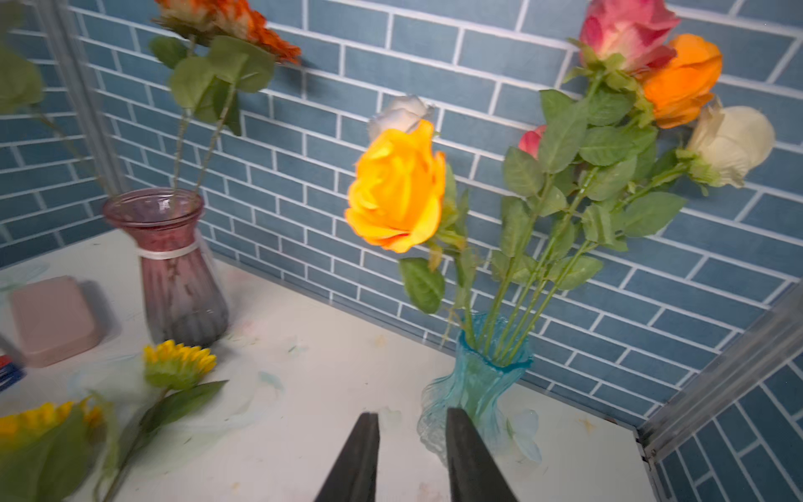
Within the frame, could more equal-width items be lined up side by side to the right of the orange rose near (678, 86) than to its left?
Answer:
no
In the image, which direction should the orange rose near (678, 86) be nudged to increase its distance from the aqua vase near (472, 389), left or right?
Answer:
right
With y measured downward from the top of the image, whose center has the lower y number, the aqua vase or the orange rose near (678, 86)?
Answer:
the orange rose
